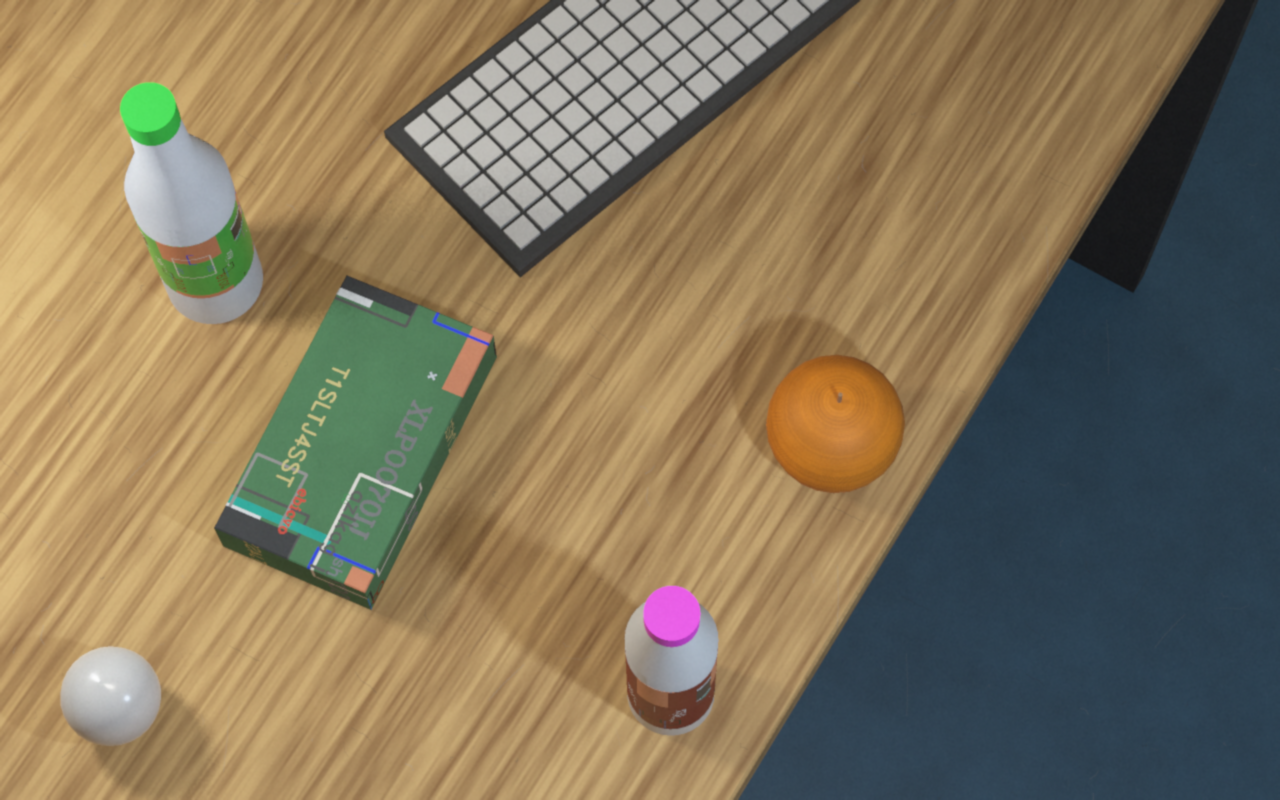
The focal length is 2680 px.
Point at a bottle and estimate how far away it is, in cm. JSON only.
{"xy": [671, 662], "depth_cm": 143.2}
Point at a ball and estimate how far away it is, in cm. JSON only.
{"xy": [110, 696], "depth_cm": 150.6}
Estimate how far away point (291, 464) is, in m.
1.575
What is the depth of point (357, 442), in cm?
158.0
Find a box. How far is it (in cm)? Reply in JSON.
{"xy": [357, 442], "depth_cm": 158.0}
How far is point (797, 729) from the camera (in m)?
2.182
